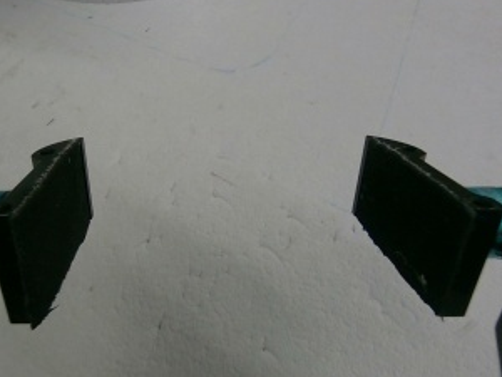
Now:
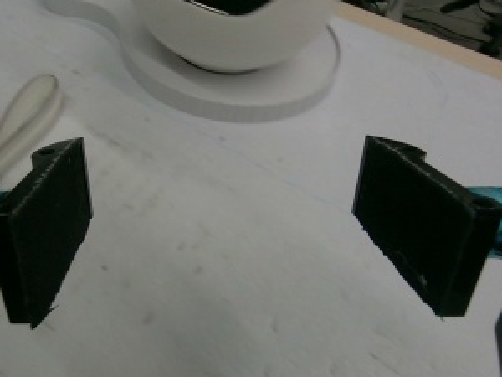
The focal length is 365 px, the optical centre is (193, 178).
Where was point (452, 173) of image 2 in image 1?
[316, 31]
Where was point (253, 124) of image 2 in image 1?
[123, 4]
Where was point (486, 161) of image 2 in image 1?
[350, 20]
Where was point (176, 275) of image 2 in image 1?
[27, 127]
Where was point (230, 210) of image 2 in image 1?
[89, 73]
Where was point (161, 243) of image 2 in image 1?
[15, 104]
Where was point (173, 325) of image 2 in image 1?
[19, 165]
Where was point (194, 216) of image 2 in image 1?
[52, 80]
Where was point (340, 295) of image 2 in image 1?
[188, 130]
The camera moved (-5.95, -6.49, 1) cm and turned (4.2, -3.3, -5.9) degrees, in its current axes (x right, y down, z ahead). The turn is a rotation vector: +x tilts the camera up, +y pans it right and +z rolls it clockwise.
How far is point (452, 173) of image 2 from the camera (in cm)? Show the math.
Match in image 1: (316, 31)
Lens distortion: small
Corrected for the turn = (316, 31) rotated by (-4.2, 3.3, 5.9) degrees = (350, 73)
Shift in x = 350 − 452 = -102 px
Pixels from centre = 350 − 193 = 157 px
Depth = (focal length × move right − pixels from centre × move ahead) ÷ shift = (365 × (-5.95) − 157 × 1) ÷ (-102) = (-2171.75 − 157) ÷ (-102) = -2328.75 ÷ (-102) = 22.8 cm
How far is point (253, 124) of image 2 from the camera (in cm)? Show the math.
Match in image 1: (123, 4)
Lens distortion: small
Corrected for the turn = (123, 4) rotated by (-4.2, 3.3, 5.9) degrees = (163, 32)
Shift in y = 32 − 124 = -92 px
Pixels from centre = 32 − 178 = -146 px
Depth = (focal length × move down − pixels from centre × move ahead) ÷ shift = (365 × (-6.49) − (-146) × 1) ÷ (-92) = (-2368.85 − (-146)) ÷ (-92) = -2222.85 ÷ (-92) = 24.2 cm
